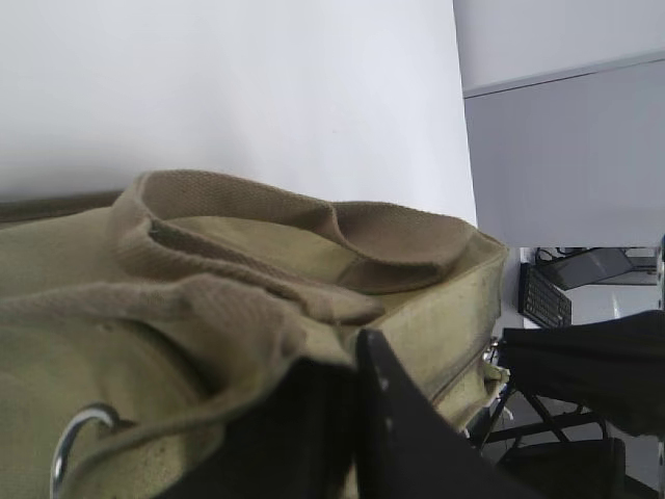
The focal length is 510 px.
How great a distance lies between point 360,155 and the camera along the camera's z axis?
36.6 cm

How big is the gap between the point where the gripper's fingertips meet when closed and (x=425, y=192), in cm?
34.7

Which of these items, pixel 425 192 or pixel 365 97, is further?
pixel 425 192

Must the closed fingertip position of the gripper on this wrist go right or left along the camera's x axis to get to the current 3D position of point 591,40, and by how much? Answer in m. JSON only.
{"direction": "right", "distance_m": 0.296}

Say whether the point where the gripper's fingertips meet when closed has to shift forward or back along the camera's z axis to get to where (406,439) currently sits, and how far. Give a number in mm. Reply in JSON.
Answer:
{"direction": "back", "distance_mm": 45}

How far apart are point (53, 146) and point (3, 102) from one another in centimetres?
2.4

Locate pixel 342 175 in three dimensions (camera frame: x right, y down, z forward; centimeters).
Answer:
(0.5, -4.1, 35.3)

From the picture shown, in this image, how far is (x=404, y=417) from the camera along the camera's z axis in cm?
8.1

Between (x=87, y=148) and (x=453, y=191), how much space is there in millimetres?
343

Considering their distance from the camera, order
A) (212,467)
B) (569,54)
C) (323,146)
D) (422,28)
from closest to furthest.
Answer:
(212,467) → (323,146) → (422,28) → (569,54)

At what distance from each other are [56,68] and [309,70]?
5.90 inches

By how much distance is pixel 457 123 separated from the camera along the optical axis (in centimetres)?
48.3

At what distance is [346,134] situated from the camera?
35.4cm

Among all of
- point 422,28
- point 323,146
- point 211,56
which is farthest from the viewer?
point 422,28

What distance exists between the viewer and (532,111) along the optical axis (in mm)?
679

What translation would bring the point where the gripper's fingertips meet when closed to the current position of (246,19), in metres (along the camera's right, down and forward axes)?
(-0.051, -0.152, 0.165)

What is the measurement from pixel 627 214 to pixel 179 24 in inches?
26.60

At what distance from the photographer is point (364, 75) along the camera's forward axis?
0.37 metres

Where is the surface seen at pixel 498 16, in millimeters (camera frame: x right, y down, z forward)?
(196, -263, 618)

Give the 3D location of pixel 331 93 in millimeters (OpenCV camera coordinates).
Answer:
(-2, -95, 340)

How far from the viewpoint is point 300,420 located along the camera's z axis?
8.0 centimetres

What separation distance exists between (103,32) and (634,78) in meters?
0.61

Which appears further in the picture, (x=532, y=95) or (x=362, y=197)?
(x=532, y=95)

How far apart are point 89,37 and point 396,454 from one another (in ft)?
0.74

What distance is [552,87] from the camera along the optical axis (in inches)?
25.70

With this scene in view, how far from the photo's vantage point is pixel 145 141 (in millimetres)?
247

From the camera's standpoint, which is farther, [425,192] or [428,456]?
[425,192]
